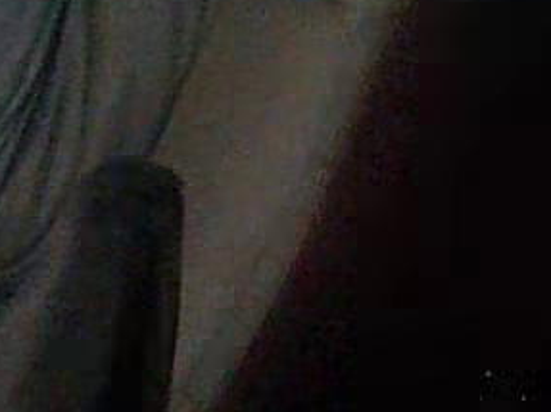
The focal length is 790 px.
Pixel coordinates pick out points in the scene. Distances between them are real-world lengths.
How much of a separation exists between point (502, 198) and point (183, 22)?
2.660 ft

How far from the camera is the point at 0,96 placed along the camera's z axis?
0.811 m

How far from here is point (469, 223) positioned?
0.060m

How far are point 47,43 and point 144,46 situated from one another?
10.5 cm

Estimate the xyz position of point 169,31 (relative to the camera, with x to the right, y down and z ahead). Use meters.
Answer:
(-0.117, -0.191, 0.834)

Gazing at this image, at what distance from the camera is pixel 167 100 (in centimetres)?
84.1

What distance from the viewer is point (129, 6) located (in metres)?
0.830

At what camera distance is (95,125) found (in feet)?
2.734

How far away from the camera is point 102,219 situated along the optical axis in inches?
2.87

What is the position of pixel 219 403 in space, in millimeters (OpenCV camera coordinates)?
(-5, 15, 62)

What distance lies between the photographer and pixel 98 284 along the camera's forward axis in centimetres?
6.7

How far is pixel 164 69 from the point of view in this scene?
0.836m

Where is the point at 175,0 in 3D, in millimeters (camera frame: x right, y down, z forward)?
(-111, -226, 836)

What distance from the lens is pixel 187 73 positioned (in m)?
0.840
